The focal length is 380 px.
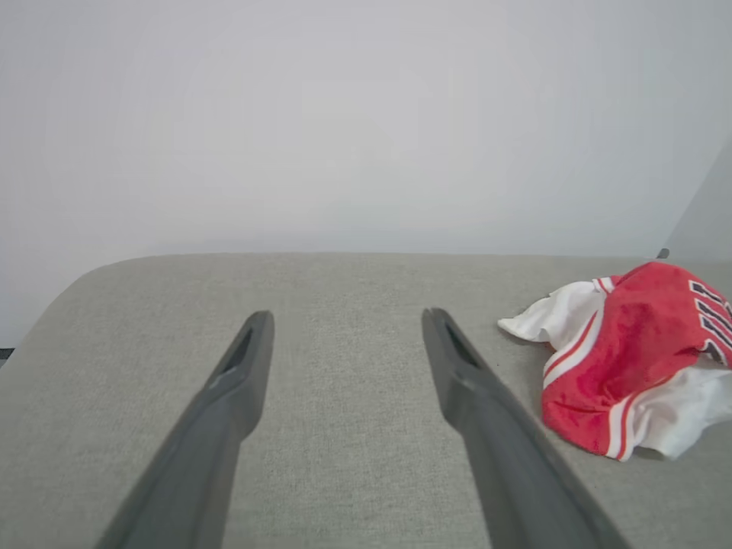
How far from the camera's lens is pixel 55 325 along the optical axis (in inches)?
14.25

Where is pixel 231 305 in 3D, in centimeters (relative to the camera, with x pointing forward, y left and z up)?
(39.6, 14.4, -3.3)

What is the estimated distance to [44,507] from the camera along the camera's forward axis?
22.5cm

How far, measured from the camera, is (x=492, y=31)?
48.8 centimetres

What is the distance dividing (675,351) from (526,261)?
27.4cm

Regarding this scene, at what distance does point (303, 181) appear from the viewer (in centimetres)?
57.6

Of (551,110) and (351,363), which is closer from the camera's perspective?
(351,363)

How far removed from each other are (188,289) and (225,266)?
0.056 meters

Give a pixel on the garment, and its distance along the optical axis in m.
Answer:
(640, 357), 0.273 m

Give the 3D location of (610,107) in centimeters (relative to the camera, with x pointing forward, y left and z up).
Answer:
(57.9, -38.1, 26.1)

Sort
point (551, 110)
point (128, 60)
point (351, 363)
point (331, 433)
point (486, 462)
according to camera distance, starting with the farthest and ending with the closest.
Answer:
point (551, 110) > point (128, 60) > point (351, 363) > point (331, 433) > point (486, 462)

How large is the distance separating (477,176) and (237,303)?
43.3cm

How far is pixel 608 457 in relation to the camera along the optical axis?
11.07 inches

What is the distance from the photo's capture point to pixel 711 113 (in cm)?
61.0

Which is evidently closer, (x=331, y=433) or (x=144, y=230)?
(x=331, y=433)

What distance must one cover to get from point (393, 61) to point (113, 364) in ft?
1.580

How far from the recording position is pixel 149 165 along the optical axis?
0.528 m

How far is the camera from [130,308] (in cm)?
38.6
